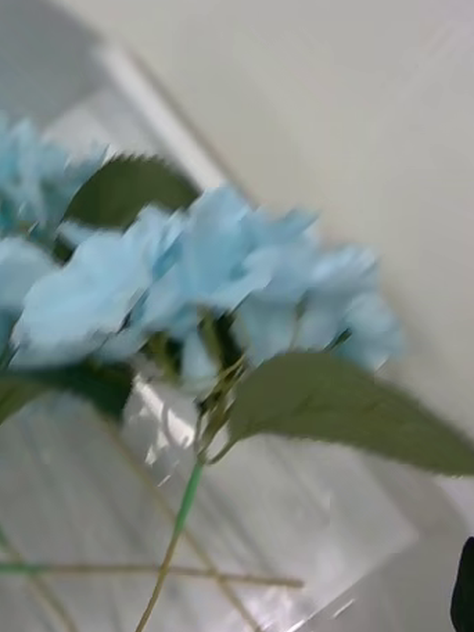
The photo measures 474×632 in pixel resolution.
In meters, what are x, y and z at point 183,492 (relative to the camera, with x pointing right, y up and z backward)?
(-0.031, -0.101, -0.315)

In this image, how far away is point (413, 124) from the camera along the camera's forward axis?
0.334 metres

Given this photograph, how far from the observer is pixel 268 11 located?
1.128 ft

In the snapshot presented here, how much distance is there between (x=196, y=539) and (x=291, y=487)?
0.062m

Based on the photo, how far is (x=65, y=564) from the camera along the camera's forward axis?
313 millimetres

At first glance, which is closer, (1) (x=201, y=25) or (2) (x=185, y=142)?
(2) (x=185, y=142)

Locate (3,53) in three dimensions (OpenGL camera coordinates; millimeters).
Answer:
(-118, 133, -262)

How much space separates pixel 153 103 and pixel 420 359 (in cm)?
21.4

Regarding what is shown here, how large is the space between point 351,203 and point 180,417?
6.48 inches

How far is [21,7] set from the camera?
247 mm

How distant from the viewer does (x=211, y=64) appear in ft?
1.123

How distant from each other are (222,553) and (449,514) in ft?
0.425

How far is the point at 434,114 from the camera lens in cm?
33.4

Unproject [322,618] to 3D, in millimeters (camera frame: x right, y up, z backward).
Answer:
(45, -161, -298)

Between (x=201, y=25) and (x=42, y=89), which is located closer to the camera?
(x=42, y=89)

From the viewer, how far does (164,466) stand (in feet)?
1.040

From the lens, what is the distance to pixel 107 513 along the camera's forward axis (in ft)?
1.036

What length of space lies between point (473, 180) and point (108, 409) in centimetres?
25.3

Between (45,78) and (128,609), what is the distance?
0.993 ft

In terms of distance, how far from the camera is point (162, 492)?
0.316m
